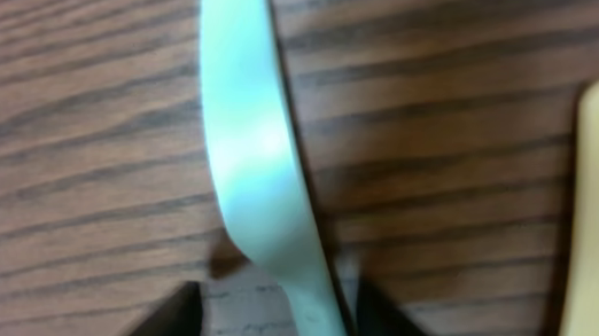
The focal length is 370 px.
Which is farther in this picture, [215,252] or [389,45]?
[215,252]

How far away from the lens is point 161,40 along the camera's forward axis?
8.2 centimetres

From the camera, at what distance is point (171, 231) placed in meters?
0.098

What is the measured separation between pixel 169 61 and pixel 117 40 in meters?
0.013

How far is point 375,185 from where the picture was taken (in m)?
0.087

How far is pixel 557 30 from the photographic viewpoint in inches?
2.88

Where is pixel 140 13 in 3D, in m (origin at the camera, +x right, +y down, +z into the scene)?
(-0.036, -0.035, 0.081)

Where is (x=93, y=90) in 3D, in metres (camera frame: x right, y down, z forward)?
(-0.051, -0.019, 0.088)

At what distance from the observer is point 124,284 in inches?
4.18

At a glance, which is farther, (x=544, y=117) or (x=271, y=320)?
(x=271, y=320)

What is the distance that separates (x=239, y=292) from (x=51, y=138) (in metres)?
0.065

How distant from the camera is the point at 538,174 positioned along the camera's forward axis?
0.270 feet

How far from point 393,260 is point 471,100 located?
41 millimetres

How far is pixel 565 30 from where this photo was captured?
2.87 inches

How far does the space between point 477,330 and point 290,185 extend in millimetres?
60

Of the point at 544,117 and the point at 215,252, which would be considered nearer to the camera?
the point at 544,117

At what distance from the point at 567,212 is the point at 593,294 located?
0.068 ft

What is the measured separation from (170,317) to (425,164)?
6.2 centimetres

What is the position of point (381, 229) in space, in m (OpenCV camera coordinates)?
(0.019, 0.015, 0.091)

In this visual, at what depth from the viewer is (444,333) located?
9.8 cm

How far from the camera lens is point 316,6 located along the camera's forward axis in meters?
0.076
